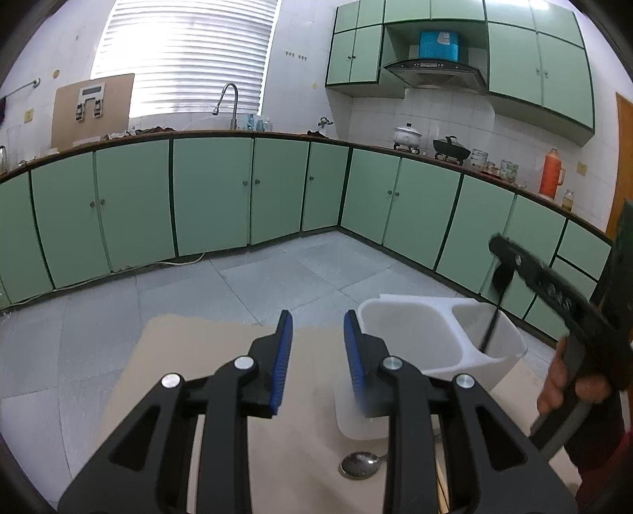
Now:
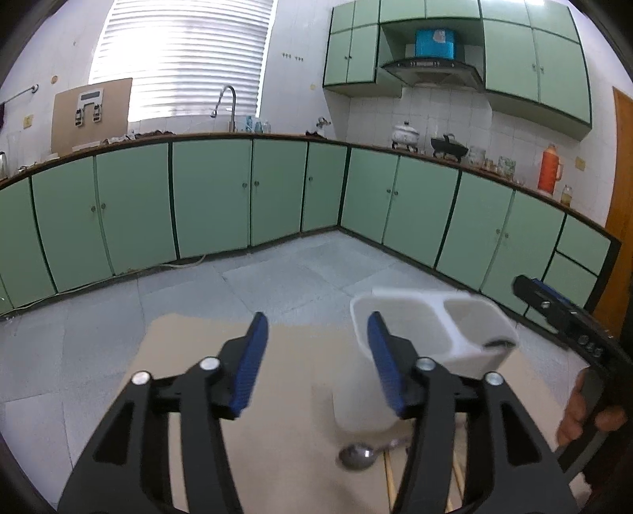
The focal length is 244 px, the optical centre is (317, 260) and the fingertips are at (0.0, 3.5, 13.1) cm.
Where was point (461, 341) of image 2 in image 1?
[471, 349]
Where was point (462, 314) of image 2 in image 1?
[470, 320]
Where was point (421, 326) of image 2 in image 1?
[430, 333]
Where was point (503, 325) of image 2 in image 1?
[510, 333]
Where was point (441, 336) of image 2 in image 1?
[450, 344]
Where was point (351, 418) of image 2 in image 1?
[354, 425]
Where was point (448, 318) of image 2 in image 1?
[456, 325]
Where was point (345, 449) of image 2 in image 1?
[349, 457]
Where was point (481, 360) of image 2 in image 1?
[490, 368]
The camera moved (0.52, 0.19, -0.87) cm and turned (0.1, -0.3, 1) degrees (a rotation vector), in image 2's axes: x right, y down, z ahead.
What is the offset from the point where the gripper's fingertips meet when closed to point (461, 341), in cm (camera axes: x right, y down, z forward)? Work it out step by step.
In image 1: (471, 349)
Lens distortion: too large to triangulate
Depth: about 14.2 cm
Right of the camera: about 10.0 cm
Down from the camera: about 5.7 cm
Offset = (right, down, depth) - fingertips = (10.0, 5.7, 14.2) - (0.0, 3.5, 13.1) = (10.0, 2.2, 1.1) cm
Between the fingers? no
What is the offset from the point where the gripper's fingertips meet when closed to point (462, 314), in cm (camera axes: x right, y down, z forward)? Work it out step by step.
In image 1: (470, 320)
Lens distortion: too large to triangulate
Depth: about 19.5 cm
Right of the camera: about 13.5 cm
Down from the camera: about 5.1 cm
Offset = (right, down, depth) - fingertips = (13.5, 5.1, 19.5) - (0.0, 3.5, 13.1) = (13.5, 1.6, 6.4) cm
Between the fingers? no
